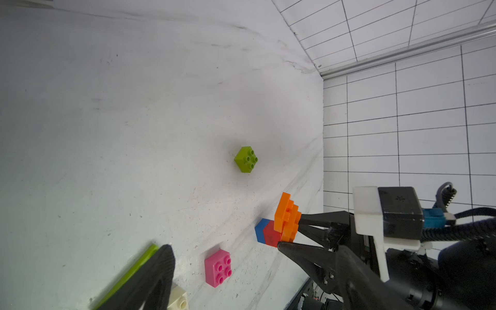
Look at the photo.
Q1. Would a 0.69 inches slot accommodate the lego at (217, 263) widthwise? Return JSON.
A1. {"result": false}

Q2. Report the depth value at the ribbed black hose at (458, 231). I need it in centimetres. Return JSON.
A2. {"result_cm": 13.1}

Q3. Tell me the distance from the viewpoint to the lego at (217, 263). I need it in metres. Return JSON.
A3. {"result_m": 0.241}

